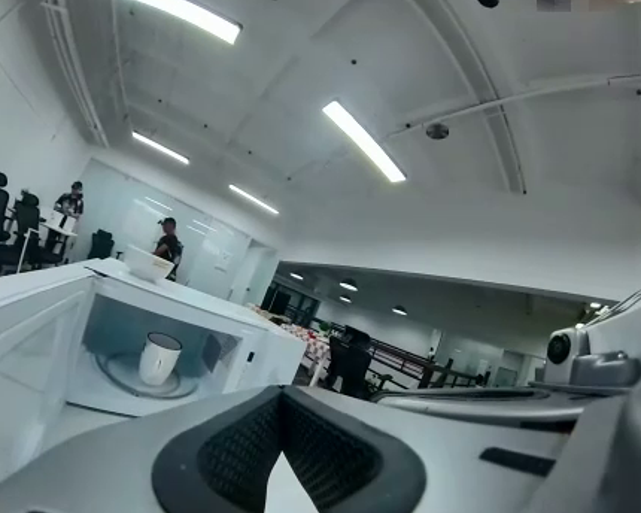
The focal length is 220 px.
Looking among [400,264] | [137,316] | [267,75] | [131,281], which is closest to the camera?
[131,281]

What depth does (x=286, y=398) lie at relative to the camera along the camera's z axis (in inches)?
3.68

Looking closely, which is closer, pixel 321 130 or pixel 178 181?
pixel 321 130

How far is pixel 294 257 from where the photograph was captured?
5.67 metres

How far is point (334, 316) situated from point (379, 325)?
1202 mm

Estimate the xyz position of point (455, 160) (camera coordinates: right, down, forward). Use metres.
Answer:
(1.876, -1.329, 2.883)

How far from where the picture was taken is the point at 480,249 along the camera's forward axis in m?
2.78

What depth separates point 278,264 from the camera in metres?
5.81

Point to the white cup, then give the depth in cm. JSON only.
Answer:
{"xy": [160, 358], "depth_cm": 33.4}

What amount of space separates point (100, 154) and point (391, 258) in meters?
6.48

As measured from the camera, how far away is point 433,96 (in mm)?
2181

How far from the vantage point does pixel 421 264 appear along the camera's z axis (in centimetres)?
334.1

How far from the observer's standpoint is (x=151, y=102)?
3.34m

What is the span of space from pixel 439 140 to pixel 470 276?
1782 mm

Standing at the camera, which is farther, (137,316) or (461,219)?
(461,219)

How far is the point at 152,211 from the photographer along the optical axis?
419.8cm

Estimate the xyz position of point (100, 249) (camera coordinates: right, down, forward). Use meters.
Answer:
(-4.332, -0.243, 3.230)

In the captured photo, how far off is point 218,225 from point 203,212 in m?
0.49
